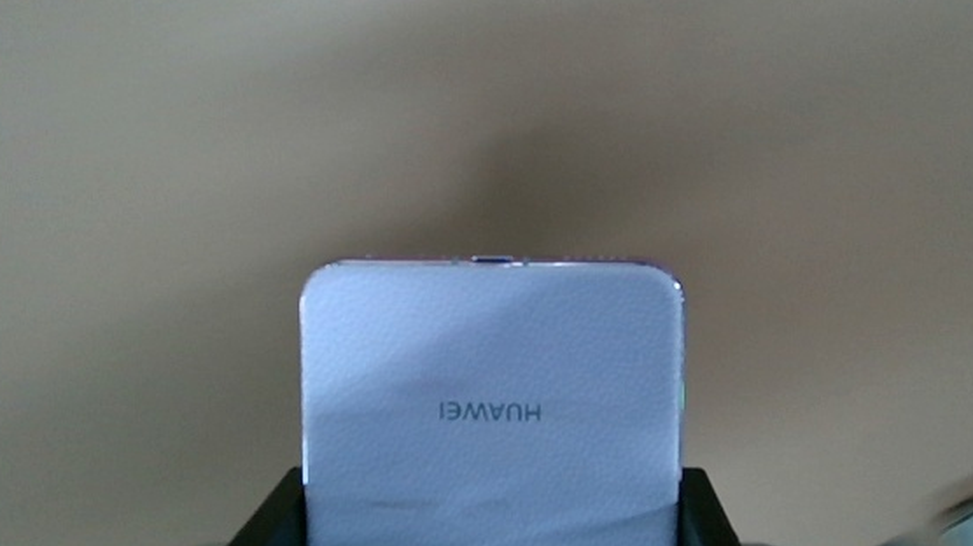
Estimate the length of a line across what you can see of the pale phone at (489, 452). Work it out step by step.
Actual size ≈ 7.5 cm
Opposite edges: (303, 452), (679, 452)
Apparent size = 679 − 303 = 376 px
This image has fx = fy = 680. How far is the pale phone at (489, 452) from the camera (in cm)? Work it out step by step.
Depth = focal length × actual size ÷ apparent size = 680 × 7.5 ÷ 376 = 13.6 cm
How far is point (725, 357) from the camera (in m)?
0.333
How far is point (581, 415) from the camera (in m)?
0.133
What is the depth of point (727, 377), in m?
0.337
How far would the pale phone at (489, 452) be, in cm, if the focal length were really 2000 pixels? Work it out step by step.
Depth = focal length × actual size ÷ apparent size = 2000 × 7.5 ÷ 376 = 39.9 cm
